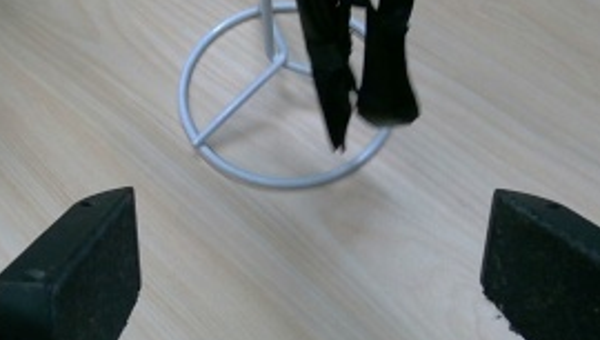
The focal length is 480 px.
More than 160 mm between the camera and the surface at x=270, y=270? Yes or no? Yes.
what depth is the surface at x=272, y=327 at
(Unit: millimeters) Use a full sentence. The surface at x=272, y=327 lies at roughly 244 mm from the camera.
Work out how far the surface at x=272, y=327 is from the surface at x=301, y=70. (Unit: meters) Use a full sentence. The segment joining the surface at x=272, y=327 and the surface at x=301, y=70 has a length of 0.16 m.
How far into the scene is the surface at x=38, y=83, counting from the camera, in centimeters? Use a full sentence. The camera is separated from the surface at x=38, y=83 by 31 cm.
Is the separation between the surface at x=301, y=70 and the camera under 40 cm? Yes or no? Yes.
